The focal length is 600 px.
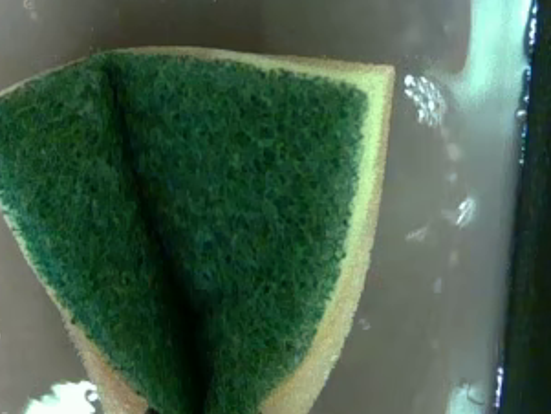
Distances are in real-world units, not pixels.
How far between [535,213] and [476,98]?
0.089ft

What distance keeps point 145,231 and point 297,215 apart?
0.02m

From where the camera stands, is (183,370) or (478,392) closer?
(183,370)

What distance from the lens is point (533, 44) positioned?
4.75 inches

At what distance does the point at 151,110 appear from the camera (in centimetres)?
9.2

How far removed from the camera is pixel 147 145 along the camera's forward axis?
92mm

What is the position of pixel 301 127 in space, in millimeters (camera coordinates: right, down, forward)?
(3, -12, 88)

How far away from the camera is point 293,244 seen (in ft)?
0.29

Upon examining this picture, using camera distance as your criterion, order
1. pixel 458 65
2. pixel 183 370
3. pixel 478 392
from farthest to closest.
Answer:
pixel 478 392, pixel 458 65, pixel 183 370

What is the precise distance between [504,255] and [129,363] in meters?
0.09

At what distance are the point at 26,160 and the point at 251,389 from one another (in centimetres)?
4.8

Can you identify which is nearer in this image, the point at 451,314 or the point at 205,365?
the point at 205,365

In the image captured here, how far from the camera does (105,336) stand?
0.09m

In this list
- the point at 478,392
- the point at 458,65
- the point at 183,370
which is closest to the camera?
the point at 183,370

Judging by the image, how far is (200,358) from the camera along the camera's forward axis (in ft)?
0.29

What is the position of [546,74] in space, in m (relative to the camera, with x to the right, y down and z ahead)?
(0.051, -0.025, 0.120)

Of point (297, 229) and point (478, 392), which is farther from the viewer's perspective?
point (478, 392)

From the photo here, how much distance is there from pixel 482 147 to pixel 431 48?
0.076ft

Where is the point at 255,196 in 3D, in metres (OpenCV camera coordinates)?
(-0.003, -0.001, 0.090)

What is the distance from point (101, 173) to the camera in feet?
0.29

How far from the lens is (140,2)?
10.8 centimetres

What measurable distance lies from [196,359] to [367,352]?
5.7 centimetres

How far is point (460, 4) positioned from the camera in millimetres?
117
